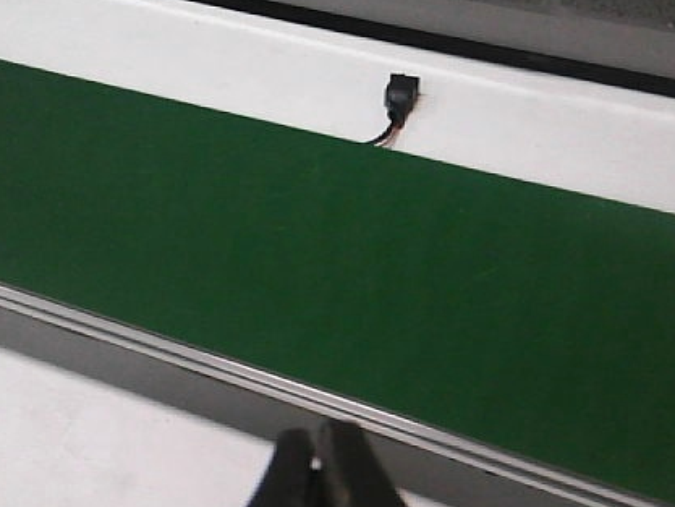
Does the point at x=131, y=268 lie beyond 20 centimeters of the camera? Yes.
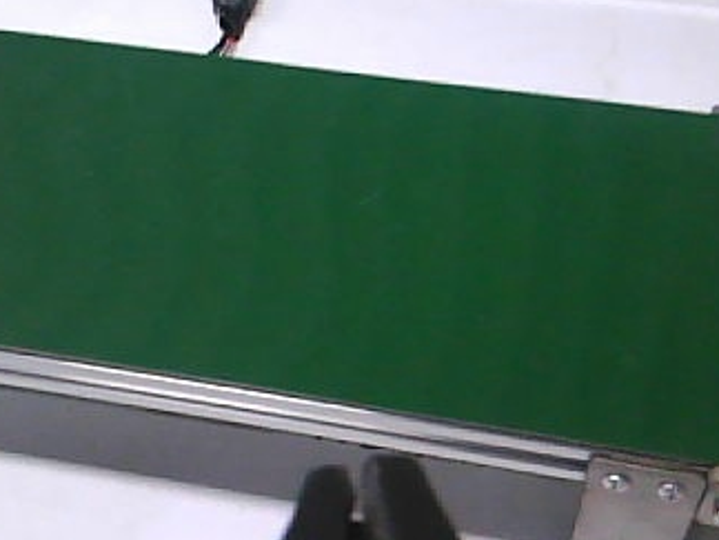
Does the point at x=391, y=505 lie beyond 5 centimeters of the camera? Yes.
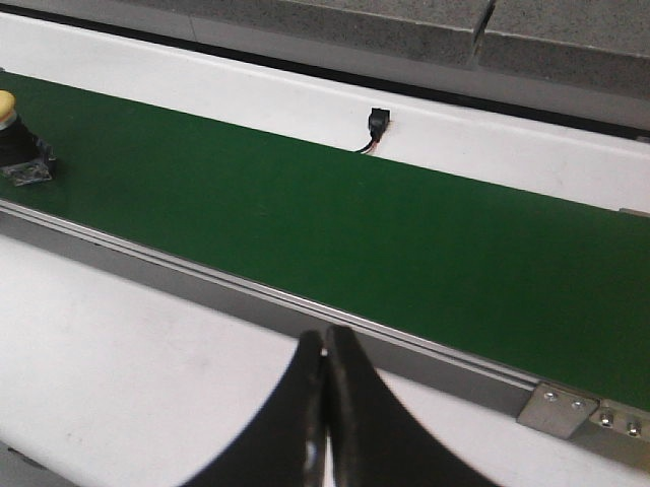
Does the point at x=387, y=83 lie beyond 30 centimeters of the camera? Yes.
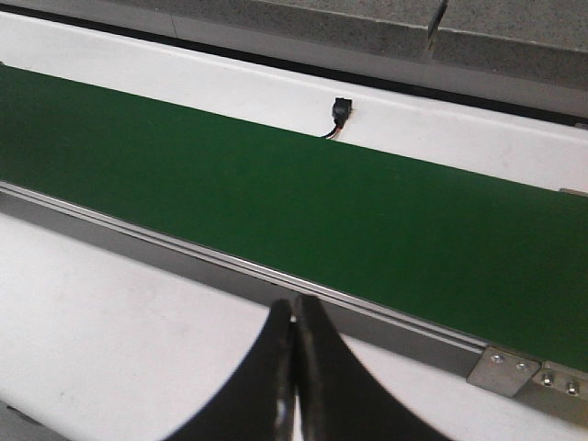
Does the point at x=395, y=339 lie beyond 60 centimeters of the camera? No.
